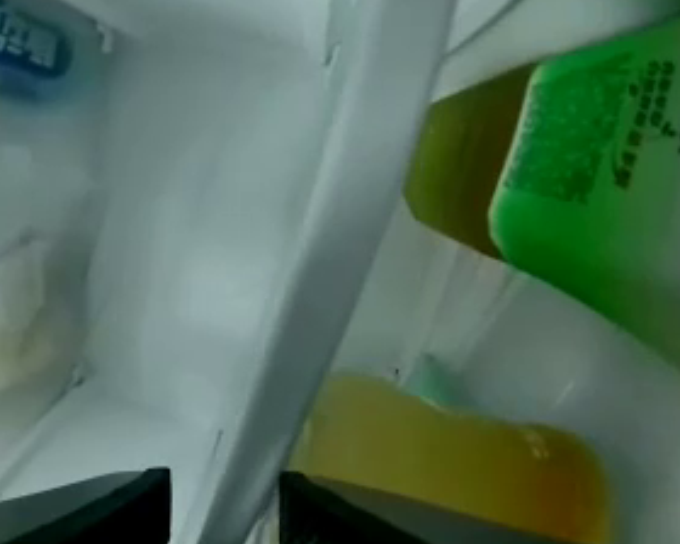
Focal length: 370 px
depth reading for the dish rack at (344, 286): dish rack not visible
the yellow bottle at (469, 472) observed depth: 135 millimetres
